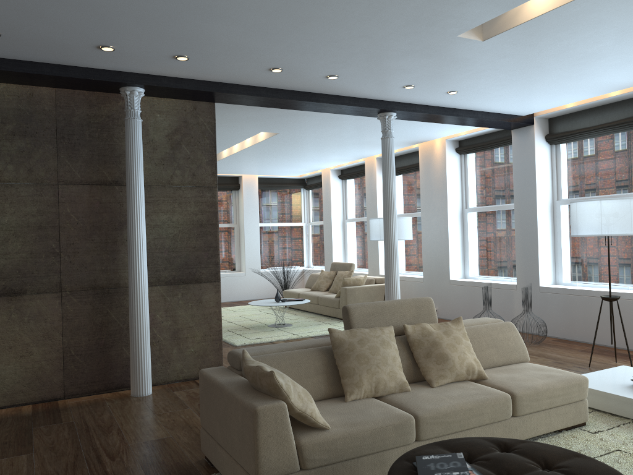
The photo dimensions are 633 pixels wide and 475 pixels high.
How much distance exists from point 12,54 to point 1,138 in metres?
0.81

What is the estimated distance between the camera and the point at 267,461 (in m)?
2.75

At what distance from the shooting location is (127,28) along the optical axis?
13.1 feet

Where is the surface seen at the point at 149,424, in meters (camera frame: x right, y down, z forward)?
(-1.31, 1.47, 4.32)

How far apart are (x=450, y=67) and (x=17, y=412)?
4981 mm

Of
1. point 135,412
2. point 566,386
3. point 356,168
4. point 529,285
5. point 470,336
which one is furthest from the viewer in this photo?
point 356,168

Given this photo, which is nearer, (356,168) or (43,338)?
(43,338)

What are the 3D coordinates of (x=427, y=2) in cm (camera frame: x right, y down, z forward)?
(75, -159, 371)

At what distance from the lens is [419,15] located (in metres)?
3.94

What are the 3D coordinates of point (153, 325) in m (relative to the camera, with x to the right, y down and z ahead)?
(-1.63, 0.88, 5.49)

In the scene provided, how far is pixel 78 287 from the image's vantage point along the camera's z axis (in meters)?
5.17

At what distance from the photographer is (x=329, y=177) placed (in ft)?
41.2

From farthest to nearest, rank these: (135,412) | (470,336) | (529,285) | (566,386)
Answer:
(529,285)
(135,412)
(470,336)
(566,386)

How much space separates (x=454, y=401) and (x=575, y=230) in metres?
3.07

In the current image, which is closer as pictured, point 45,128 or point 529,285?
point 45,128

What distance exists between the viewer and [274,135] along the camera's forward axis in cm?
826

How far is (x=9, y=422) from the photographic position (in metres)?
4.49

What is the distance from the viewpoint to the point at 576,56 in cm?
497

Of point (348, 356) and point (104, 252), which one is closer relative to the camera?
point (348, 356)

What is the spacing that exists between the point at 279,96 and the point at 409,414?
3.67 metres

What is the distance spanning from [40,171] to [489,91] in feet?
15.4

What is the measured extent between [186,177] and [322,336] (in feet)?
11.2

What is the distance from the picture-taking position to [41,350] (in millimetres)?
5017
